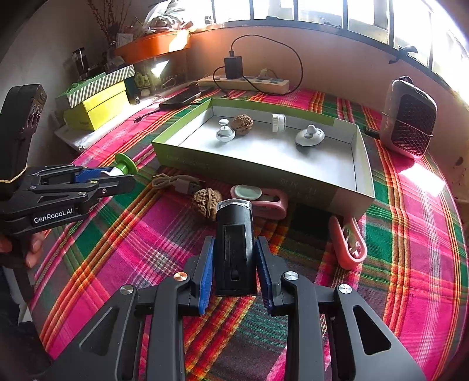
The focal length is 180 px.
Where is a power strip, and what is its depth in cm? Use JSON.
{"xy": [272, 85], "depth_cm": 37.5}
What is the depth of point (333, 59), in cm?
32.9
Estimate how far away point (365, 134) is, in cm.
25.7
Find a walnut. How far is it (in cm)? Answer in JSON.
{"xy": [205, 200], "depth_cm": 14.6}
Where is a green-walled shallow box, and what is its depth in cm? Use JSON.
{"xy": [328, 176], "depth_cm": 18.5}
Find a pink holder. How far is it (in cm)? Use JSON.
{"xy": [266, 209], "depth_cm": 14.5}
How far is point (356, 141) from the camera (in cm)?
19.9
